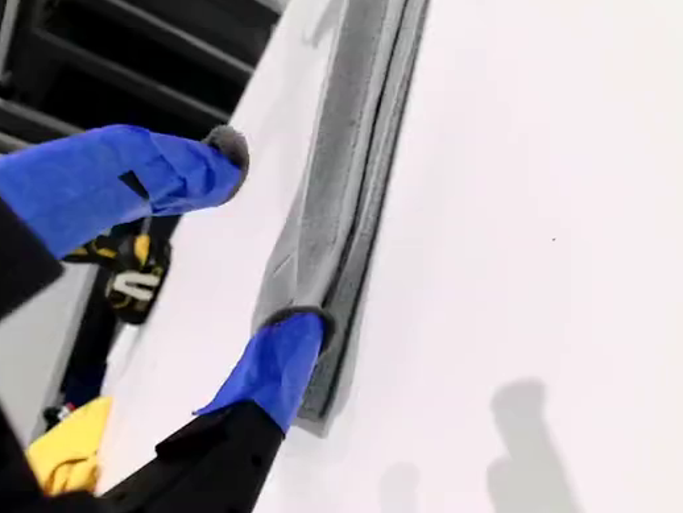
(1) In this picture, how far from the camera is the spot at 357,119?
A. 29.9cm
B. 14.5cm
C. 20.8cm
Solution: A
(2) Give me the range from the camera to the spot at 663,127.
A. 16.2cm
B. 148.2cm
C. 33.9cm
D. 70.8cm
Solution: A
(3) Which is closest to the camera between the spot at 604,315 and the spot at 160,20?
A. the spot at 604,315
B. the spot at 160,20
Solution: A
(4) what depth is the spot at 421,5 at
A. 152.7cm
B. 14.9cm
C. 32.3cm
D. 70.3cm
Solution: C
(5) Distance from the spot at 160,20 to the spot at 369,296?
A. 67.6cm
B. 148.3cm
Solution: B
(6) Find the depth of the spot at 369,296.
A. 26.9cm
B. 105.8cm
C. 209.9cm
D. 53.3cm
Solution: A
(7) distance from the spot at 663,127 to the spot at 528,152?
A. 2.6cm
B. 5.1cm
Solution: B
